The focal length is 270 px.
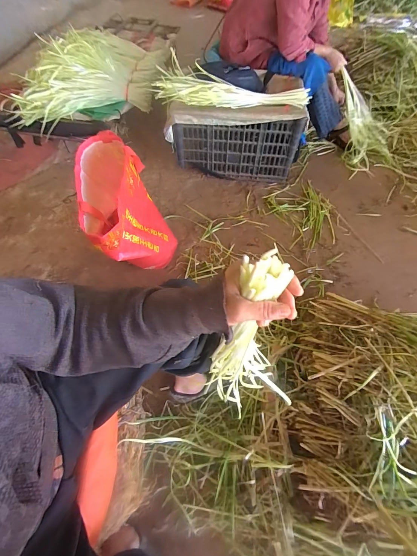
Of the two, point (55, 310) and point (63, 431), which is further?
point (63, 431)

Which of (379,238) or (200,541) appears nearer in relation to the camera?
(200,541)

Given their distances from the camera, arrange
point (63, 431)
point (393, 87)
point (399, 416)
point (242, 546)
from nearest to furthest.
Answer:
point (63, 431) < point (399, 416) < point (242, 546) < point (393, 87)

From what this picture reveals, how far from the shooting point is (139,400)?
0.737 meters

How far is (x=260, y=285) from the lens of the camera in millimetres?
274

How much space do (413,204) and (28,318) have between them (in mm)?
1464

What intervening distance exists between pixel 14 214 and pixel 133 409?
987 mm

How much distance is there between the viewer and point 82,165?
0.780 metres

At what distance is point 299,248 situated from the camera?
3.521ft

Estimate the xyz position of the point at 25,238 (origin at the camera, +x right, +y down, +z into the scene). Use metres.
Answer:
(-0.722, -0.155, 1.081)

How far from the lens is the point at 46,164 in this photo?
4.190ft

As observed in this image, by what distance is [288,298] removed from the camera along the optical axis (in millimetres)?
302

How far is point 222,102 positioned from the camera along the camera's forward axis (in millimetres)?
1046

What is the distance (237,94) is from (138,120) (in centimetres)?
49.8

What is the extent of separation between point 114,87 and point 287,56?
74.5 cm

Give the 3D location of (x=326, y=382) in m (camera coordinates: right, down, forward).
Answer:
(0.280, 0.248, 0.649)

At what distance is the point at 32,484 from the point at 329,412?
1.957ft

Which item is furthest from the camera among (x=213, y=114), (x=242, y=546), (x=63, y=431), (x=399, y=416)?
(x=213, y=114)

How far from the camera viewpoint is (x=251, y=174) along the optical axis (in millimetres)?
1229

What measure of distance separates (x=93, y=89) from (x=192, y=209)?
0.666 m

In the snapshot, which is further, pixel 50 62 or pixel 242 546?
pixel 50 62

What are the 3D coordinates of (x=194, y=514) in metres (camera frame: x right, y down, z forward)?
(-0.033, 0.564, 0.655)

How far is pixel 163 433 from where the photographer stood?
2.394 ft
